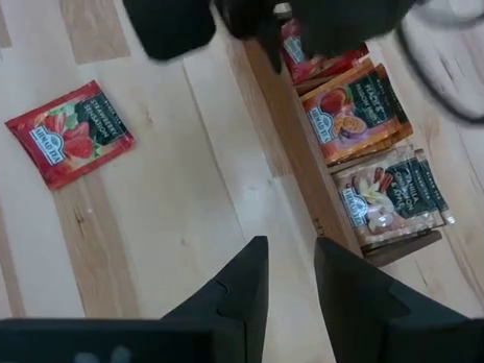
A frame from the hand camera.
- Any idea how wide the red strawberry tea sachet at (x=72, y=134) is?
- About 7.2 cm.
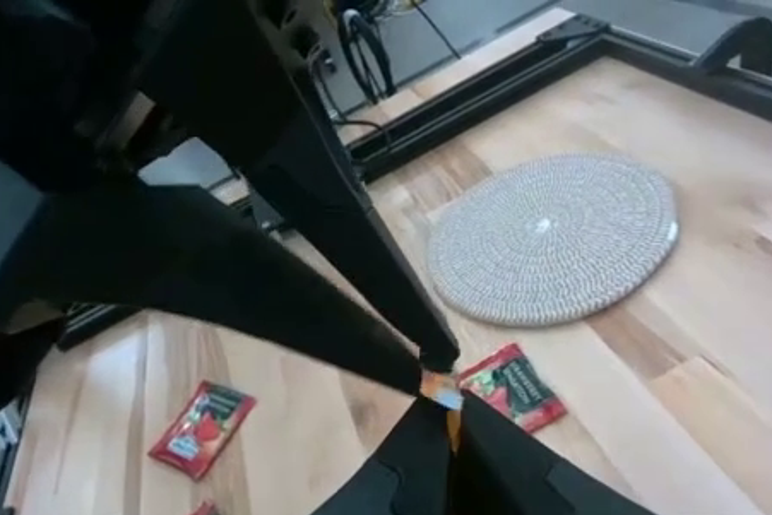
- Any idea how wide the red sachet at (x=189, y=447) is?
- About 7.3 cm.
